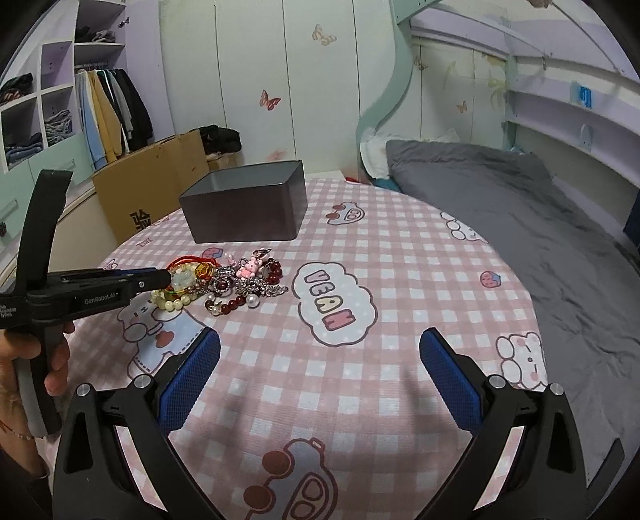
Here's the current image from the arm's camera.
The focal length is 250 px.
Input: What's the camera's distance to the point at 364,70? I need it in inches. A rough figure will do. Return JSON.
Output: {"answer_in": 42}
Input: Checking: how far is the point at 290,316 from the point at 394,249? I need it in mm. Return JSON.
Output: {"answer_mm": 126}
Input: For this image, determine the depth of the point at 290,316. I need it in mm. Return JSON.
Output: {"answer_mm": 189}
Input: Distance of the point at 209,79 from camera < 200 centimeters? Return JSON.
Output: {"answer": true}
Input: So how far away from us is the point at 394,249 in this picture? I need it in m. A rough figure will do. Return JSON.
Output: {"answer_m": 0.25}
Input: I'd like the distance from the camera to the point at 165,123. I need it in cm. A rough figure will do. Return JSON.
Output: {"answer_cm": 110}
